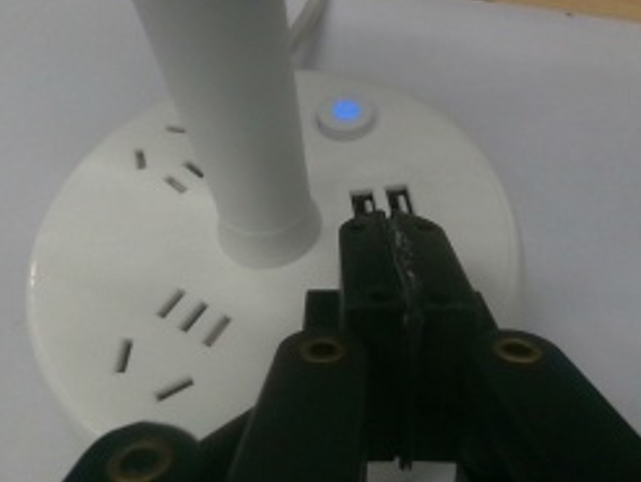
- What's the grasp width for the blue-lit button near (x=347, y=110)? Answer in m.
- 0.015 metres.
